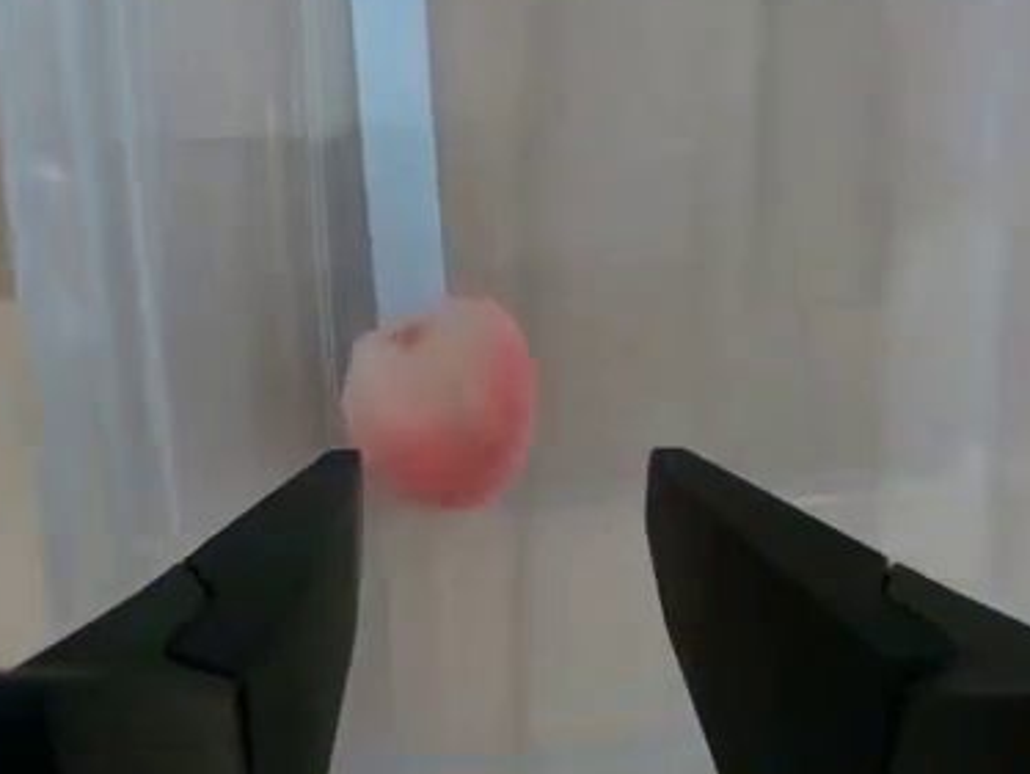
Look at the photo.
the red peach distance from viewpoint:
0.146 metres
